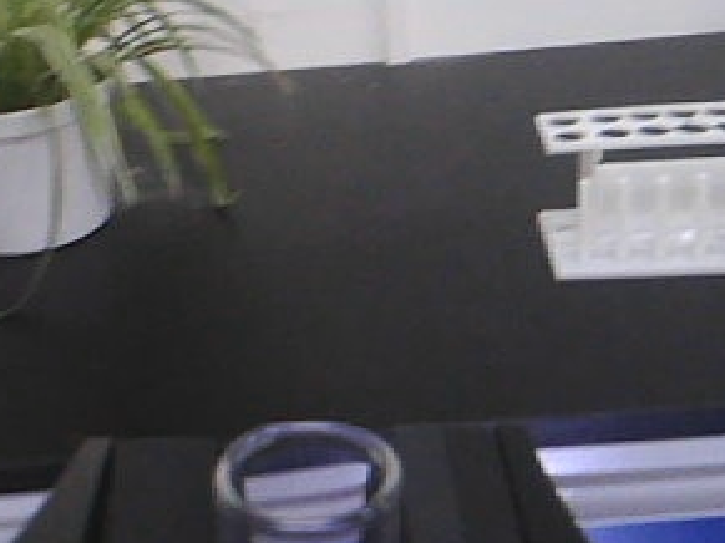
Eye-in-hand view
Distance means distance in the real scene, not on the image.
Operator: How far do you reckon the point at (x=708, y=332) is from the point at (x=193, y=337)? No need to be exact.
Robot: roughly 348 mm
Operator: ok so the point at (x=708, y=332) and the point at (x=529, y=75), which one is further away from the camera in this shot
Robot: the point at (x=529, y=75)
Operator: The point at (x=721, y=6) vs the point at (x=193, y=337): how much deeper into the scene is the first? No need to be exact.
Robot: roughly 545 mm
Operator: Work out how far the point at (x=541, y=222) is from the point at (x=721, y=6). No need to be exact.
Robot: roughly 562 mm
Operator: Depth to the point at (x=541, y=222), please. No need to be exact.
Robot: roughly 980 mm
